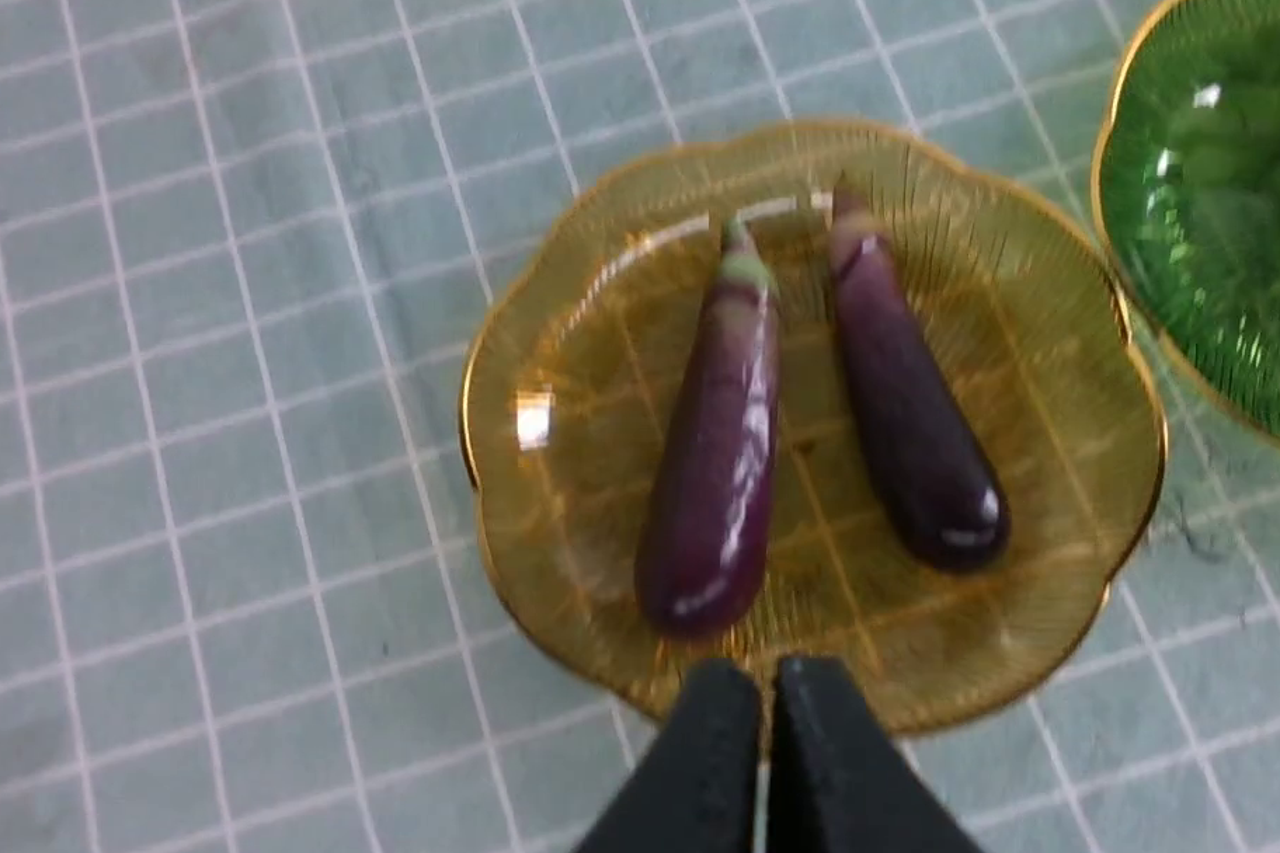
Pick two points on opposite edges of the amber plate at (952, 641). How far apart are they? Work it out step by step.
Actual size ≈ 25.1 cm
Edge pixels: (460, 404), (1165, 442)
Size in the image = sqrt((1165 - 460)^2 + (442 - 404)^2) = 706 px
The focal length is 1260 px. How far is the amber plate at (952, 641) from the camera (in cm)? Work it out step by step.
Depth = focal length * actual size / size in the image = 1260 * 25.1 / 706 = 44.8 cm
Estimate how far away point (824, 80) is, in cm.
52.5
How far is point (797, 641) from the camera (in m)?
0.455
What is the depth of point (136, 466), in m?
0.493
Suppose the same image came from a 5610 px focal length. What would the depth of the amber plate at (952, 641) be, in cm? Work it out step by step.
Depth = focal length * actual size / size in the image = 5610 * 25.1 / 706 = 199.4 cm
